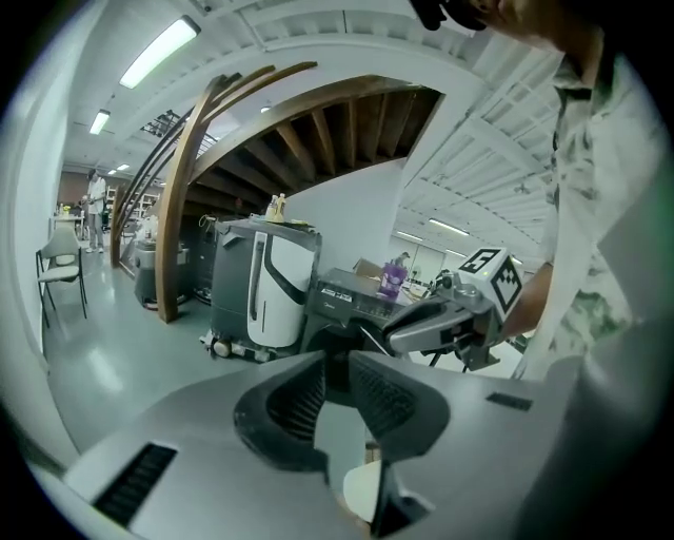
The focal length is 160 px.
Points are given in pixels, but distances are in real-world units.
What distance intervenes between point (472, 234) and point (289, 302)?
5.58 meters

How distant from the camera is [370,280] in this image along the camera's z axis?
1276 mm

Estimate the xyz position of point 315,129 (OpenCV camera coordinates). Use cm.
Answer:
(-18.2, -121.6, 108.4)

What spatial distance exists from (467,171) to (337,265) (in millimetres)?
2461

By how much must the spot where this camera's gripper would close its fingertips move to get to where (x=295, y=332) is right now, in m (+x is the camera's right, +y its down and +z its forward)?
(-0.322, 0.412, 1.033)

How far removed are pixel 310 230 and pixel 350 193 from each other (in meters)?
1.23

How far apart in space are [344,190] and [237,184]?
54.51 inches

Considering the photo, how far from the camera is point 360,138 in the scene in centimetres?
150.2

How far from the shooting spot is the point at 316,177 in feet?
6.78

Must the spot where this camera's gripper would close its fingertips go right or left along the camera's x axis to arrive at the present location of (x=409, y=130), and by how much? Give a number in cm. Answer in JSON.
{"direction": "right", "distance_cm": 88.8}

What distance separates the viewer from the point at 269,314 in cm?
99.7

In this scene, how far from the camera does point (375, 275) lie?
1.81 metres

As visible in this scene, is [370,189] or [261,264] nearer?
[261,264]

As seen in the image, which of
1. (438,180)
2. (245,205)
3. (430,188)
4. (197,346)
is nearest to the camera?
(197,346)

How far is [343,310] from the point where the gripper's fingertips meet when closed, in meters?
0.60

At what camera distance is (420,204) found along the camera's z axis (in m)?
3.71

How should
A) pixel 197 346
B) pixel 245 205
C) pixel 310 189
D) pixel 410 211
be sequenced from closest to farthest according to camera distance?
pixel 197 346, pixel 245 205, pixel 310 189, pixel 410 211

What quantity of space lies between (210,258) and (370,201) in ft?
7.17

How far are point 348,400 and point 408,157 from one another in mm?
2771

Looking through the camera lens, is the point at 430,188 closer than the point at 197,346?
No

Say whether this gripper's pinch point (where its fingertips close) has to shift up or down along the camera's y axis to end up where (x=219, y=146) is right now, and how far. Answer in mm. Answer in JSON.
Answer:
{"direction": "up", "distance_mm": 1051}

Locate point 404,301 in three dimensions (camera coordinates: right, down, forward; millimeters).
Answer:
(399, 173, 881)

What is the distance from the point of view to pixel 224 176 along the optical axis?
50.26 inches

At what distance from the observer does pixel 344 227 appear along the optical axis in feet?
7.13

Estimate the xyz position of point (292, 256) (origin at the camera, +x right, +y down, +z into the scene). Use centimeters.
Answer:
(-28.0, -9.3, 97.8)

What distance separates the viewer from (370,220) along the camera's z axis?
85.27 inches
